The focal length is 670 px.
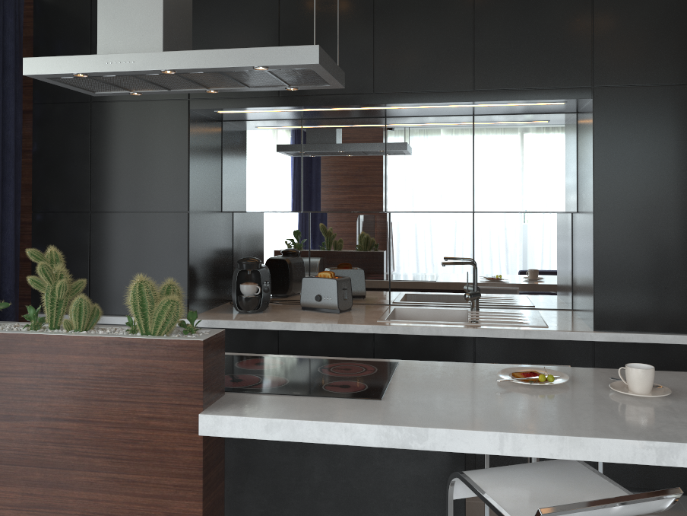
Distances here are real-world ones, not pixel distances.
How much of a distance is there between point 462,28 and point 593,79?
67 cm

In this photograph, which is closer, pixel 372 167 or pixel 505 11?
pixel 505 11

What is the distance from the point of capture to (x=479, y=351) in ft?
10.9

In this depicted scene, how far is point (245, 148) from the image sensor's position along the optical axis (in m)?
3.98

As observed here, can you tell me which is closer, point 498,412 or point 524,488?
point 524,488

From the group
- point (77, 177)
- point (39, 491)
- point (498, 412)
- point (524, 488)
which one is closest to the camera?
point (524, 488)

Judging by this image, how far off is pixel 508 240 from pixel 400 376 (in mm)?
1798

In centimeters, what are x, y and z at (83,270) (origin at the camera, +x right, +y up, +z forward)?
(-142, -7, 370)

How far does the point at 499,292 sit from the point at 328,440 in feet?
7.54

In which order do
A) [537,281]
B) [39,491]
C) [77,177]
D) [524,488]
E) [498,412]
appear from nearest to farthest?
[524,488], [498,412], [39,491], [77,177], [537,281]

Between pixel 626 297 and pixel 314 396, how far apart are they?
70.6 inches

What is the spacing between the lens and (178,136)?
3547 mm

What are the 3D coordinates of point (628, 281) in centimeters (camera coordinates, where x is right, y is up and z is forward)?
(134, -11, 318)

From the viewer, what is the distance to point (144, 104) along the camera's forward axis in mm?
3570

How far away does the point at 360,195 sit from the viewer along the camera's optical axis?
12.7 feet

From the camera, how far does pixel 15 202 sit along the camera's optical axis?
3.73 m

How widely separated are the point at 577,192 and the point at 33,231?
9.88 ft

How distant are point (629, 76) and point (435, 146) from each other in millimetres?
1085

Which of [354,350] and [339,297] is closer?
[354,350]

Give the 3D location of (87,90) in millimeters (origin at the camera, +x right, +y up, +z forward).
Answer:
(-1002, 651, 2583)

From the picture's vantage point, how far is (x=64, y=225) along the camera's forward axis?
3.71m

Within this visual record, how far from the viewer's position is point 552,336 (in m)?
3.23

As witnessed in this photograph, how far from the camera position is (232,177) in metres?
4.01
